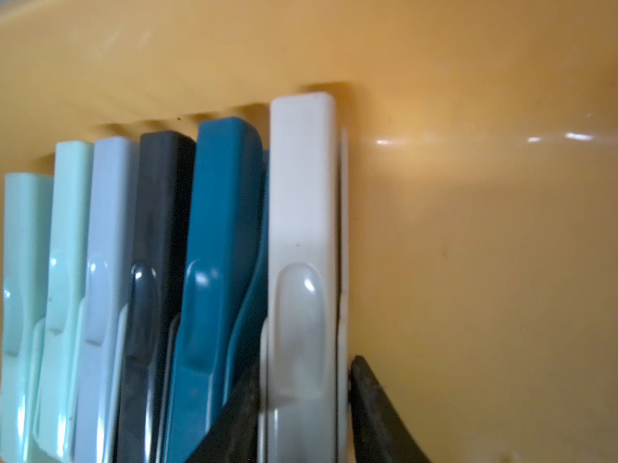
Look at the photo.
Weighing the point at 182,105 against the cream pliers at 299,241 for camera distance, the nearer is the cream pliers at 299,241.
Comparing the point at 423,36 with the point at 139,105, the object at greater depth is the point at 139,105.
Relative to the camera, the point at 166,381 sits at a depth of 9.5 cm.
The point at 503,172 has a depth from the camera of 9.1 cm.
